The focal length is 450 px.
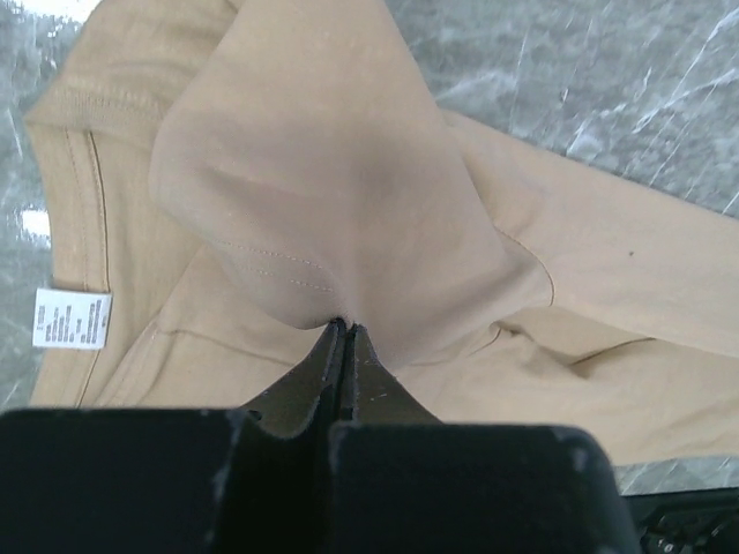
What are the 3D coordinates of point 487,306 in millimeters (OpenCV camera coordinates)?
(69, 15, 261)

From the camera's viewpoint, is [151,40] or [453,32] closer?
[151,40]

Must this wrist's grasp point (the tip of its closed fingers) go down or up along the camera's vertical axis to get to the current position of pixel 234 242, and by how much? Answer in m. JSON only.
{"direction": "up", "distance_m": 0.032}

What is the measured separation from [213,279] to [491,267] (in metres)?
0.154

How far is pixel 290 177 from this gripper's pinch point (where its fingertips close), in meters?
0.090

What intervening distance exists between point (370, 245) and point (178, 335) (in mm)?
115

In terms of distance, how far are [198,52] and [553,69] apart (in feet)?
0.618

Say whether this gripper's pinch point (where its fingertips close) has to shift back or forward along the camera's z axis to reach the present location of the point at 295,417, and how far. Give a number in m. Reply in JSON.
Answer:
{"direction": "back", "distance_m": 0.075}

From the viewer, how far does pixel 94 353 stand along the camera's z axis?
0.235m

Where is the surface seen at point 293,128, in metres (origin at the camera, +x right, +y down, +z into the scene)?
(-0.034, -0.069, 0.206)

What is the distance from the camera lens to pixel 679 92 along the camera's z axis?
28.0cm

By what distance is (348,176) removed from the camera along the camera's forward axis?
8.70 inches

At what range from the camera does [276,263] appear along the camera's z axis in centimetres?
17.4

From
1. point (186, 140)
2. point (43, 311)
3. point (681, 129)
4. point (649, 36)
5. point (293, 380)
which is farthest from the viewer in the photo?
point (681, 129)

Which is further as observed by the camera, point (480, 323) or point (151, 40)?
point (480, 323)

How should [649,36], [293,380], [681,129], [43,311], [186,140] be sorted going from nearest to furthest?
1. [293,380]
2. [186,140]
3. [43,311]
4. [649,36]
5. [681,129]

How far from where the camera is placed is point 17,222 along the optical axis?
206 millimetres

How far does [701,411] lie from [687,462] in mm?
59

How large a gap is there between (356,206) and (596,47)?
16.8 cm

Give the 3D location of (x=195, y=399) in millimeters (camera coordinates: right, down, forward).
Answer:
(-100, 70, 261)

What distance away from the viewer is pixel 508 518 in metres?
0.029

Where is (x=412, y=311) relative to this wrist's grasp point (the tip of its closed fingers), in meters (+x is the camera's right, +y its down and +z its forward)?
(0.031, 0.000, 0.103)

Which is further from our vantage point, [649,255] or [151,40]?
[649,255]

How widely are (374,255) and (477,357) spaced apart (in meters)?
0.118

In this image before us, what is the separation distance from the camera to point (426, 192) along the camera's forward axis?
0.762 feet

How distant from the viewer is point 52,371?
0.233 meters

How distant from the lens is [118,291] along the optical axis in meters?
0.228
